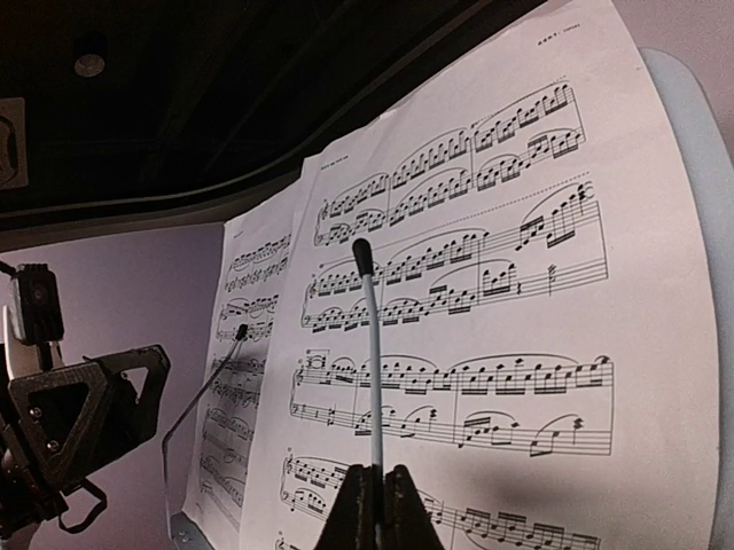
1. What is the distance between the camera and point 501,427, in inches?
4.0 inches
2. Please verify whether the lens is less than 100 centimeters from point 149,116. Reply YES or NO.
NO
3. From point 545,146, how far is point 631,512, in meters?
0.111 meters
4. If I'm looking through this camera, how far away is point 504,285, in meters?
0.117 meters
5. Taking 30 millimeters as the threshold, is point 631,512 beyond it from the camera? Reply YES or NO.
YES
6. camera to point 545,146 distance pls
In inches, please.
4.6 inches
